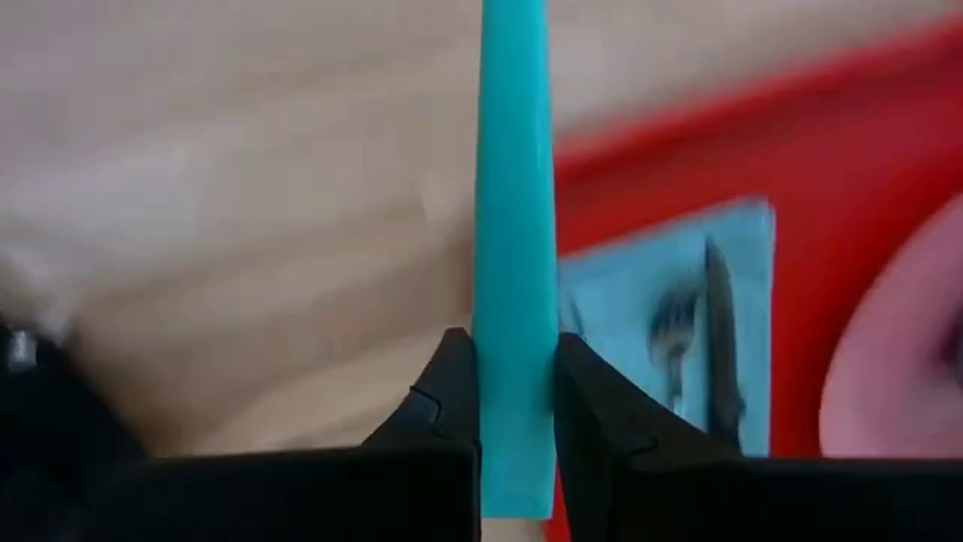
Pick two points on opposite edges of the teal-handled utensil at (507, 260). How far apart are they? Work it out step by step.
True size ≈ 1.6 cm
Opposite edges: (474, 260), (555, 260)
Size in pixels = 555 - 474 = 81 px
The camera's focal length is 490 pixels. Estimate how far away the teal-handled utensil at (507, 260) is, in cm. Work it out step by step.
Distance = focal length * true size / size in pixels = 490 * 1.6 / 81 = 9.7 cm
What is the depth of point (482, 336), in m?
0.094
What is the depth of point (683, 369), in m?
0.275
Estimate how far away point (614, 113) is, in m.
0.220
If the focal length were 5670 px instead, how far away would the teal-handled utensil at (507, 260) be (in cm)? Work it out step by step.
Distance = focal length * true size / size in pixels = 5670 * 1.6 / 81 = 112.0 cm
